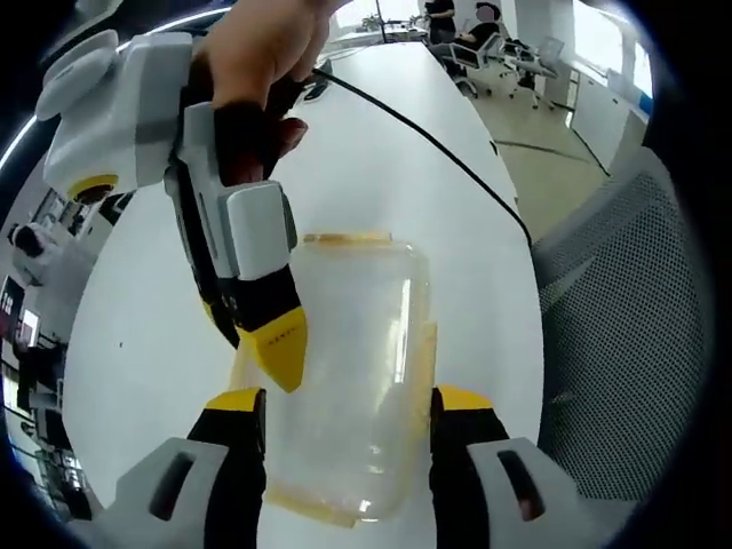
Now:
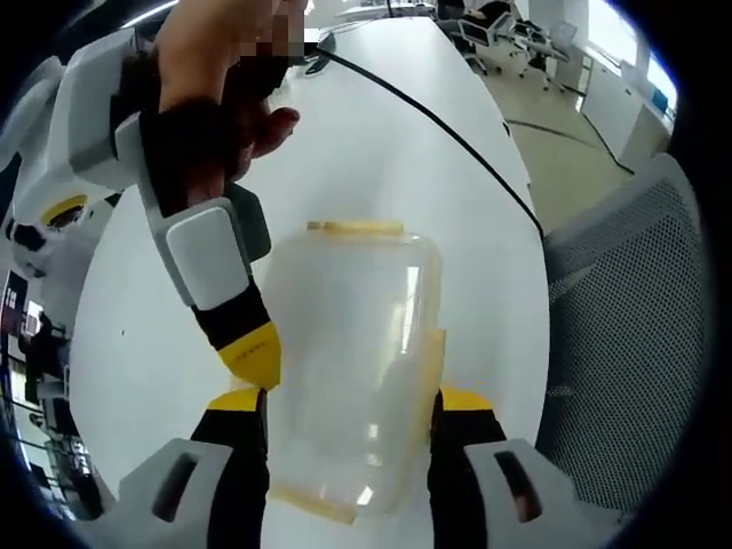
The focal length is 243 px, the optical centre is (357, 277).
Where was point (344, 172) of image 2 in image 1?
[343, 190]
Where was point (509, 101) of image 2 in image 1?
[498, 122]
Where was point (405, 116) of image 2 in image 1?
[400, 137]
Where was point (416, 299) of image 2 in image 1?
[410, 303]
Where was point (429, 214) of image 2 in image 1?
[423, 228]
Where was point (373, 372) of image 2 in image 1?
[371, 375]
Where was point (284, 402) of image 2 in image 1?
[282, 407]
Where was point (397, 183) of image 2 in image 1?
[393, 200]
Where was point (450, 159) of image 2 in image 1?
[442, 177]
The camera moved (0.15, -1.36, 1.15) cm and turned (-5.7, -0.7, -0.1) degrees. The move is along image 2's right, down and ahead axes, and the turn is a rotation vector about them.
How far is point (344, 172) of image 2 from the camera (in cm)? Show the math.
In image 1: (343, 190)
Lens distortion: too large to triangulate
Depth by eye ≈ 27.2 cm
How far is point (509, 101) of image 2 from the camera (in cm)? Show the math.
In image 1: (498, 122)
Lens distortion: too large to triangulate
Depth by eye ≈ 133.4 cm
